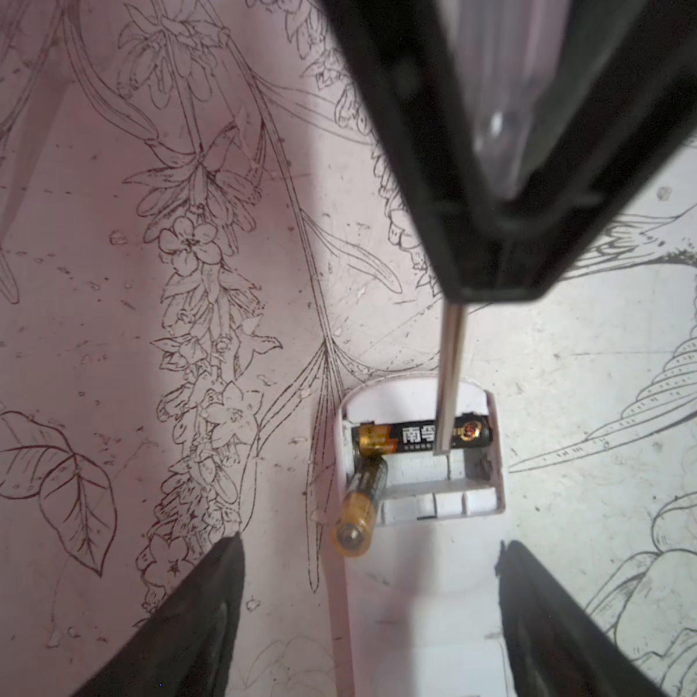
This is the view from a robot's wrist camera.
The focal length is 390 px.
<question>If this photo were rotated 180 degrees, which would then sit nearer the top edge, the white remote control at (x=420, y=573) or the batteries at (x=412, y=438)?</question>
<answer>the white remote control</answer>
<question>If the photo were a map with north at the top, would the white remote control at (x=420, y=573) be south of the batteries at (x=412, y=438)?</question>
<answer>yes</answer>
